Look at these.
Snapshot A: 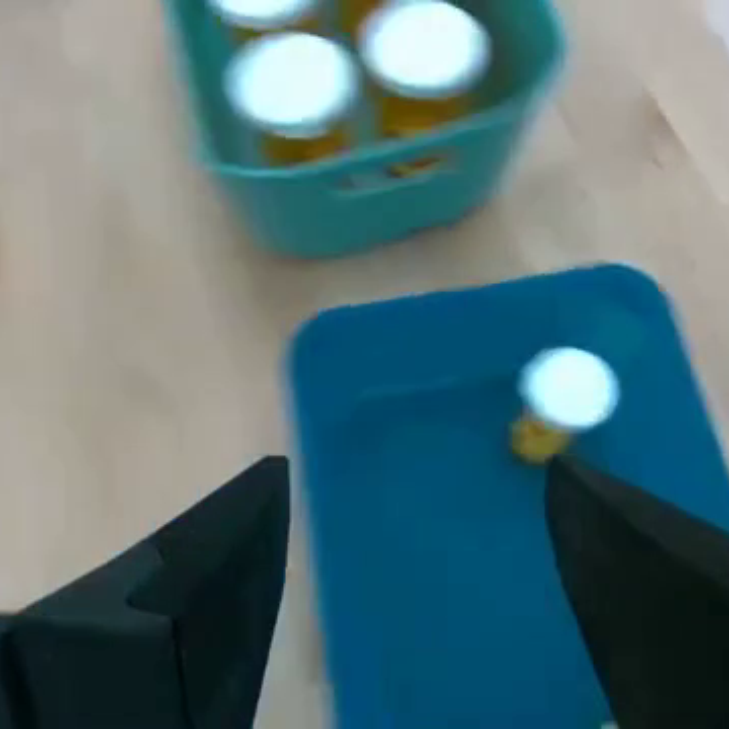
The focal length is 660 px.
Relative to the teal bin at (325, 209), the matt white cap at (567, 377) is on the right in the image.
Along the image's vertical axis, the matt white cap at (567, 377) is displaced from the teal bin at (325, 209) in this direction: down.
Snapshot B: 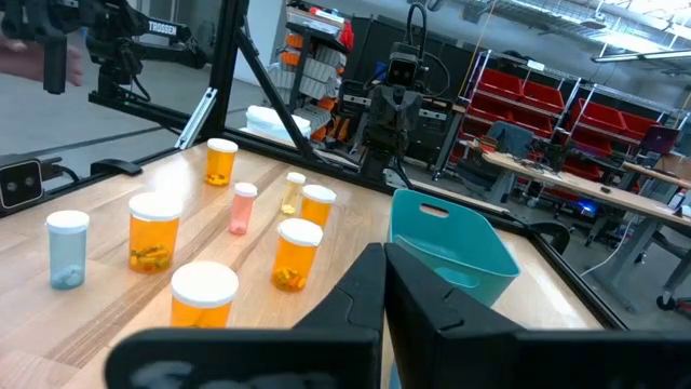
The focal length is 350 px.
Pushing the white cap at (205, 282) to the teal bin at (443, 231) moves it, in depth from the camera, farther
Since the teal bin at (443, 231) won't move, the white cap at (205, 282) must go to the right in the image to meet it.
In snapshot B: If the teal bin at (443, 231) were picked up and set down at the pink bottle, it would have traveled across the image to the left.
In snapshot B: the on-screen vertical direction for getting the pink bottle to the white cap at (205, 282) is down
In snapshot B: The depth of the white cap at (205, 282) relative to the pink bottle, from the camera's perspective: closer.
